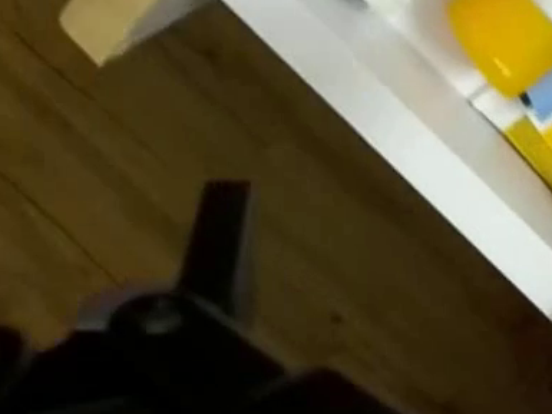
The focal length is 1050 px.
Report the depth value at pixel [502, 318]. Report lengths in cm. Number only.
123.7
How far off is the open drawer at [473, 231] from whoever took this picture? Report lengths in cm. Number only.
30.5
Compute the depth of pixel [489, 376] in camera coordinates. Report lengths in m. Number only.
1.275
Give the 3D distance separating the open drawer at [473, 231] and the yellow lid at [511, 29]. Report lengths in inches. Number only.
2.4
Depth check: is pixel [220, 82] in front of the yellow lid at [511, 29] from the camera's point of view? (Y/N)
N
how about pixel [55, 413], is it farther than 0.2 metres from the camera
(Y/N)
N
